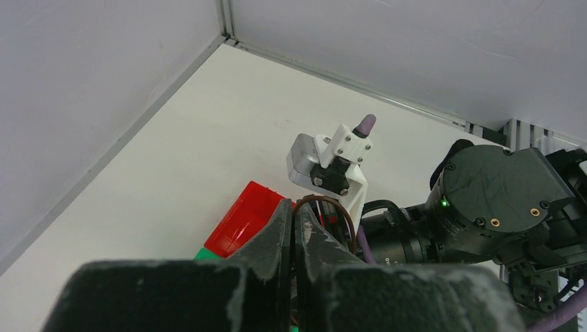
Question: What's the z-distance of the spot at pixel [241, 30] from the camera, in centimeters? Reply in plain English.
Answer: I'd say 77.6 cm.

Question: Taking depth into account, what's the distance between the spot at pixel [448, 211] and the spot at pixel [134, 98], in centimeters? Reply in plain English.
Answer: Just about 60.2 cm.

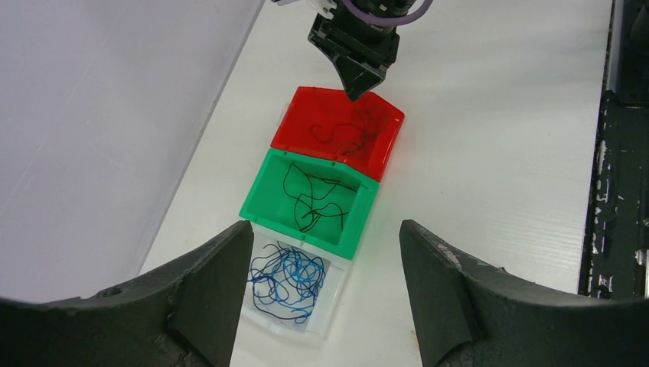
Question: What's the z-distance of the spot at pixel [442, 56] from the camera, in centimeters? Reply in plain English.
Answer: I'd say 56.2 cm.

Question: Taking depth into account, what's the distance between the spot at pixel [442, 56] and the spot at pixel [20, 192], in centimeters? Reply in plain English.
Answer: Just about 70.6 cm.

